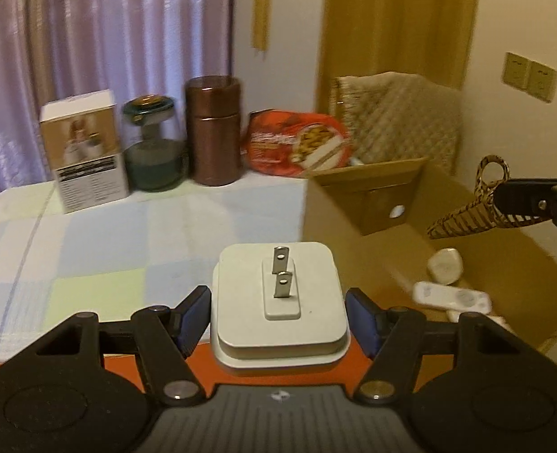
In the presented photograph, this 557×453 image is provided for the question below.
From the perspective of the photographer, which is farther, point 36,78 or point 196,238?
point 36,78

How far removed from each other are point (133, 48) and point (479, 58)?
1255mm

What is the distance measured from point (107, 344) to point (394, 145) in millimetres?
808

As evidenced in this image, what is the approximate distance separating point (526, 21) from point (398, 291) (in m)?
0.839

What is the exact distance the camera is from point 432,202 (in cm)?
49.1

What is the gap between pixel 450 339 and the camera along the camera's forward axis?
8.8 cm

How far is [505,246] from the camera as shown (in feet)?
1.205

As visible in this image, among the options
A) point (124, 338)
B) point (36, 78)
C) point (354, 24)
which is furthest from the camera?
point (36, 78)

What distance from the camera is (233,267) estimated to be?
150mm

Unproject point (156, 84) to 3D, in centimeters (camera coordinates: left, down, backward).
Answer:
(51.6, -59.2, -126.5)

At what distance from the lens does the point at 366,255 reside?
317 millimetres

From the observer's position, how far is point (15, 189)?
22.31 inches

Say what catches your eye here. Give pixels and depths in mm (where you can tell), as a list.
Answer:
- white plug adapter (278,322): 128 mm
- cardboard box (383,196): 490 mm
- patterned hair clip (468,219)

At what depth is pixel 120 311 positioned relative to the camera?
1.253ft

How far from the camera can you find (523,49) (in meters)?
0.609

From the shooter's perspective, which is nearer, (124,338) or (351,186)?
(124,338)

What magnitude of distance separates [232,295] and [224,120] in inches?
19.07

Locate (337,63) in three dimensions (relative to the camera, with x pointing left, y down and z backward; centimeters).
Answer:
(-12.9, -35.9, -67.4)
